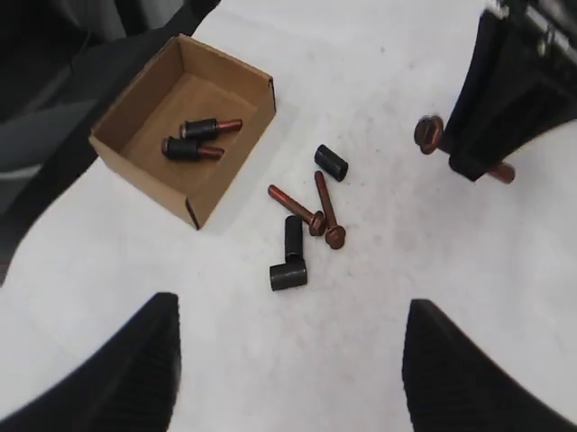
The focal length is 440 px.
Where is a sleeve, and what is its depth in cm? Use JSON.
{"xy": [331, 164], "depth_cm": 40.6}
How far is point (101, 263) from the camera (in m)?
0.401
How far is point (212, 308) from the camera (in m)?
0.360
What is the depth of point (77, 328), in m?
0.369
